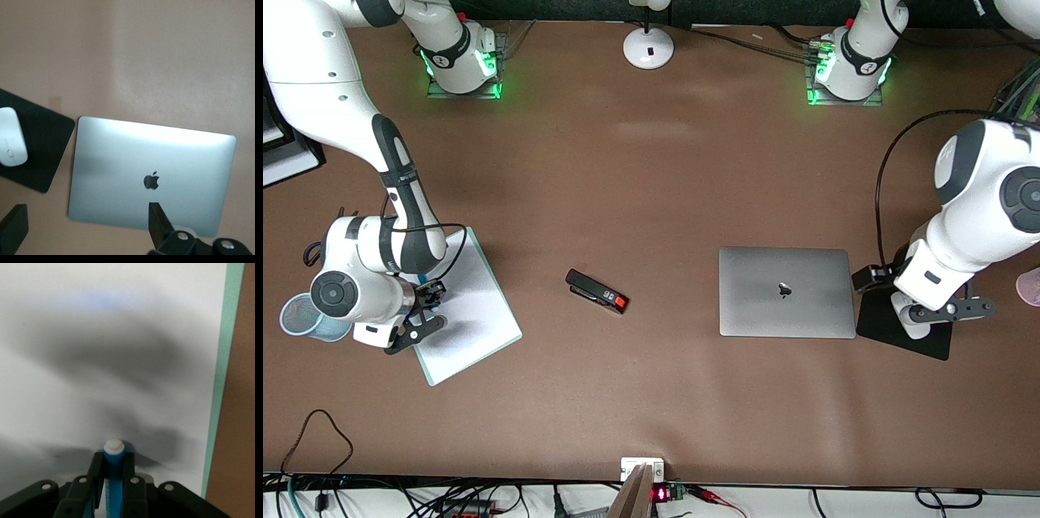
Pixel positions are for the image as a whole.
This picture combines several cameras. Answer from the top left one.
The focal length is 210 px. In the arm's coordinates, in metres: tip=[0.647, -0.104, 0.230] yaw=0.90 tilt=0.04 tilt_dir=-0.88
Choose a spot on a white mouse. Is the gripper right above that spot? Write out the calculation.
White mouse: at (7, 136)
Spot straight below the gripper: (97, 147)
Offset right in the image: about -0.164 m
Offset up in the image: about 0.027 m
Image right, in the arm's axes = (cos(yaw), sin(yaw)) = (cos(0.90), sin(0.90)) = (0.622, 0.783)
Image up, in the arm's axes = (-sin(yaw), cos(yaw)) = (-0.783, 0.622)
Move = offset right * image right + offset up * image up = -0.164 * (0.622, 0.783) + 0.027 * (-0.783, 0.622) = (-0.123, -0.112) m
New position = tip + move = (0.647, -0.104) + (-0.123, -0.112) = (0.524, -0.216) m
Distance to move = sqrt((-0.123)^2 + (-0.112)^2) = 0.166 m
Lined up (within 0.02 m)? 0.166 >= 0.02, so no
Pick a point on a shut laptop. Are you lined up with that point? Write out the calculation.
Shut laptop: at (151, 176)
Spot straight below the gripper: (97, 147)
Offset right in the image: about 0.101 m
Offset up in the image: about -0.059 m
Image right, in the arm's axes = (cos(yaw), sin(yaw)) = (cos(0.90), sin(0.90)) = (0.622, 0.783)
Image up, in the arm's axes = (-sin(yaw), cos(yaw)) = (-0.783, 0.622)
Move = offset right * image right + offset up * image up = 0.101 * (0.622, 0.783) + (-0.059) * (-0.783, 0.622) = (0.109, 0.042) m
New position = tip + move = (0.647, -0.104) + (0.109, 0.042) = (0.756, -0.062) m
Distance to move = sqrt(0.109^2 + 0.042^2) = 0.117 m
Lined up (within 0.02 m)? 0.117 >= 0.02, so no
